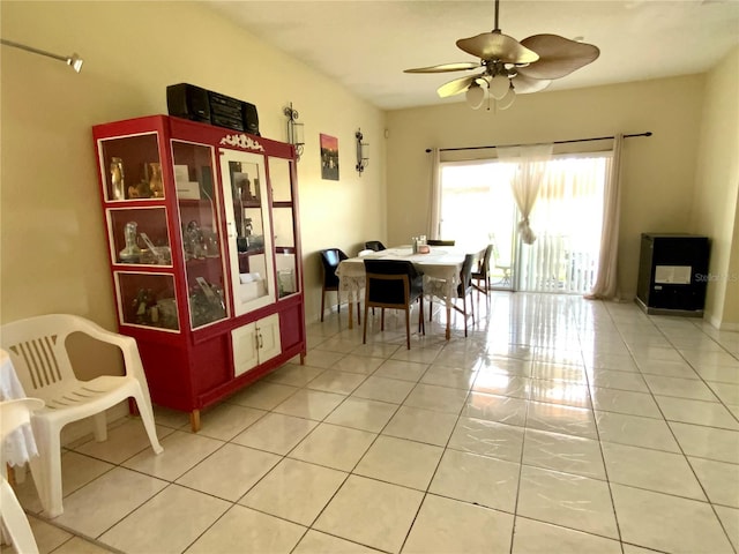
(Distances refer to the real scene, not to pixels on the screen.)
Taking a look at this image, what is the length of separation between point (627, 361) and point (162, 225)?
136 inches

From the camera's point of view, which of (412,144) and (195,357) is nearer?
(195,357)

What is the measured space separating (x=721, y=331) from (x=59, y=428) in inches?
203

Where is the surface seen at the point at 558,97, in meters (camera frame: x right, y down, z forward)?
(2.44, -2.32, 5.32)

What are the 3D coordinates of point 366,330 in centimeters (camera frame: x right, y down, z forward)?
(-3, 53, 407)

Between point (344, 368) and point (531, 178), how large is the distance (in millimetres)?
3853

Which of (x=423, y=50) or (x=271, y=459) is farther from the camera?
(x=423, y=50)

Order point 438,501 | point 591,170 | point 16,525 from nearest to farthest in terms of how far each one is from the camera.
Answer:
point 16,525 → point 438,501 → point 591,170

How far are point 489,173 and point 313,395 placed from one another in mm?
4337

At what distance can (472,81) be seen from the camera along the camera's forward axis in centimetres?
306

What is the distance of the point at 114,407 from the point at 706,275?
5.48 metres

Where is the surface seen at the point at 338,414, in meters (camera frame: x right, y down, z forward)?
(-0.19, 0.85, 2.54)

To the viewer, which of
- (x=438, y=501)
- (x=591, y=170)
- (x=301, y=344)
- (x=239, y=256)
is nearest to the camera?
(x=438, y=501)

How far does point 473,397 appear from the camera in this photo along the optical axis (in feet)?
8.89

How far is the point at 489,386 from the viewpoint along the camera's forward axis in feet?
9.44

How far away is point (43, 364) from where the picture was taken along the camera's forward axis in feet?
6.87

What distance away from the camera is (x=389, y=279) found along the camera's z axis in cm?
365

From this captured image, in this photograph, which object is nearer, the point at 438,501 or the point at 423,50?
the point at 438,501

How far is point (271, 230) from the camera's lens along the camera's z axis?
297 cm

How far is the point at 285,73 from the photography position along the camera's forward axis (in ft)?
12.8

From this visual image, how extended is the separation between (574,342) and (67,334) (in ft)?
12.5

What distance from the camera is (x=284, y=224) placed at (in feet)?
10.4

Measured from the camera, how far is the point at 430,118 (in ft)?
19.6
